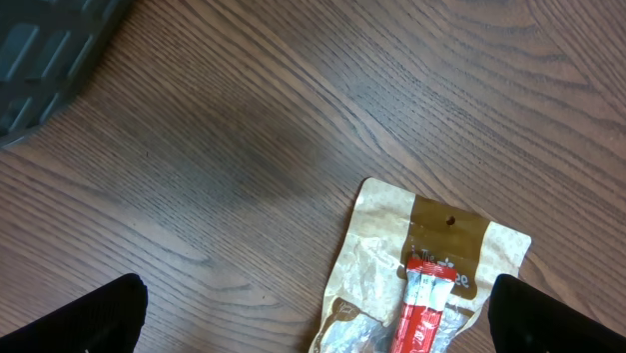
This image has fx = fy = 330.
Depth estimate for the brown pouch at pixel (x=430, y=262), please. Give it in millimetres.
236 millimeters

Depth estimate for point (x=263, y=314), please. Give it in millimetres.
270 millimeters

Depth estimate for point (x=496, y=79), please. Give it in millimetres.
234 millimeters

Depth estimate for point (x=45, y=149), please. Give it in millimetres.
223 millimeters

Depth estimate for point (x=529, y=62), please. Give it in millimetres.
232 millimeters

Depth estimate for point (x=368, y=151), please. Give it in millimetres.
240 millimeters

When you look at this photo, can you tell me which of the two, point (x=598, y=311) or point (x=114, y=302), is positioned farther away from the camera that took it?
point (x=598, y=311)

For the log: distance between point (x=529, y=62) and point (x=45, y=149)? Give it in millimetres.
349 millimeters

